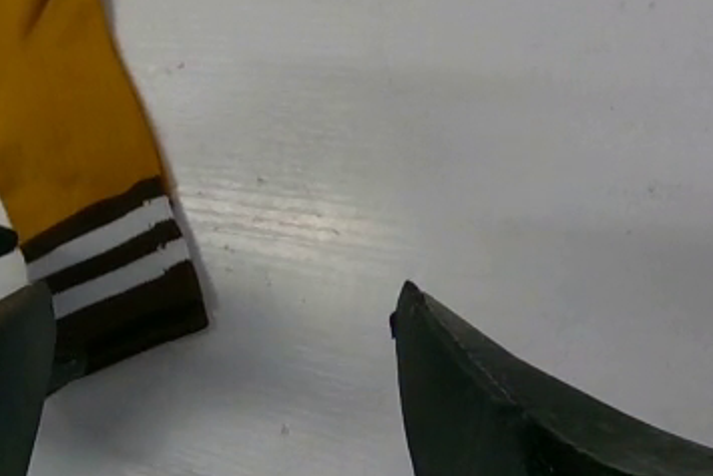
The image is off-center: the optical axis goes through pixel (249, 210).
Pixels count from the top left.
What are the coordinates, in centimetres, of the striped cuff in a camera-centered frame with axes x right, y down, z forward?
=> -5.8, 2.3, 34.4
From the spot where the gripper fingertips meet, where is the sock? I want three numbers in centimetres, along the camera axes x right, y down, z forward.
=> -11.5, -10.4, 23.7
